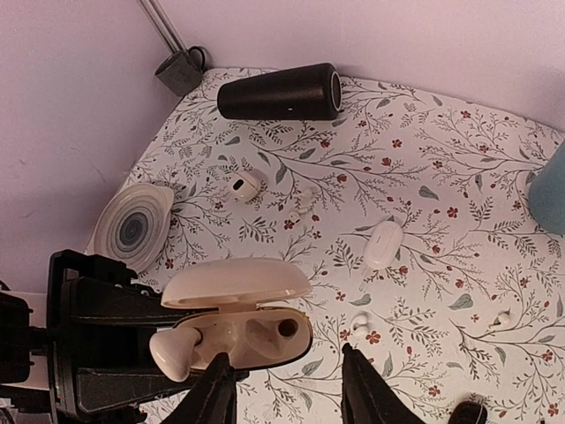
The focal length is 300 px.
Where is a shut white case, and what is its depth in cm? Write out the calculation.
Location: (382, 243)
Endpoints: (372, 269), (394, 222)
Size in the image = sqrt((394 - 372)^2 + (269 - 222)^2) = 52 px
Real size ≈ 6.6 cm
Depth = focal length * real size / size in the image = 300 * 6.6 / 52 = 38.1 cm
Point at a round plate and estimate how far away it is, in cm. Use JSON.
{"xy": [132, 228], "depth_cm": 51.0}
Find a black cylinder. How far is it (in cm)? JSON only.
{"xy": [280, 91], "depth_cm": 46.1}
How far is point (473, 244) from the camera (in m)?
0.344
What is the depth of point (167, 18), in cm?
57.4
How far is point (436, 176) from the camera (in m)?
0.402
